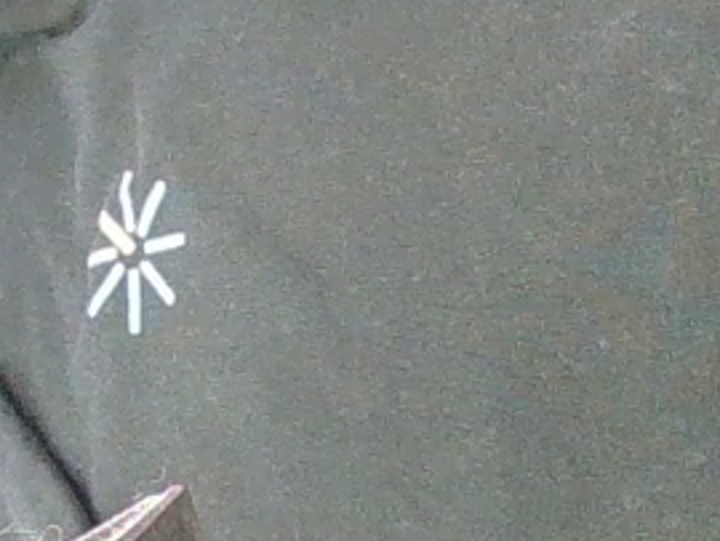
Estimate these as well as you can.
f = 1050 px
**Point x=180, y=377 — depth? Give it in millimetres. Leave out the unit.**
334

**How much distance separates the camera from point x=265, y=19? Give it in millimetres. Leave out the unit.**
326

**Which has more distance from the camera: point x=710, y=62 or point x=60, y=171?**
point x=60, y=171

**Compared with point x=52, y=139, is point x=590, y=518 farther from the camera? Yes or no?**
no

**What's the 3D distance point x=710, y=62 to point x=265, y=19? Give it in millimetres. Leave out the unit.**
152

